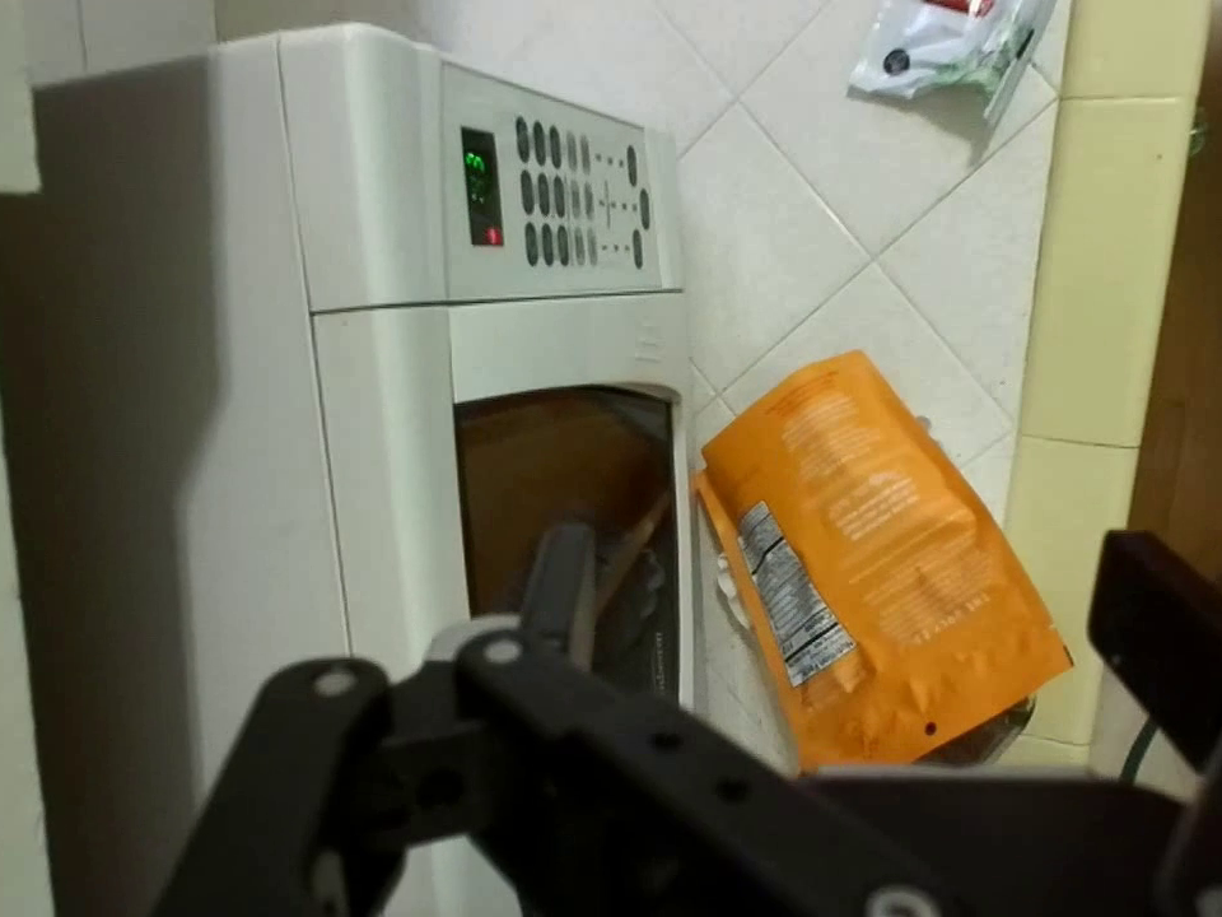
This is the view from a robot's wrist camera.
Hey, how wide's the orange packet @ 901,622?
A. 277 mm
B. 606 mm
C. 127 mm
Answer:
C
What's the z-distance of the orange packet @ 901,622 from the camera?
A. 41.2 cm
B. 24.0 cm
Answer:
A
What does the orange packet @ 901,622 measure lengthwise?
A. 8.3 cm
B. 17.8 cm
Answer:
B
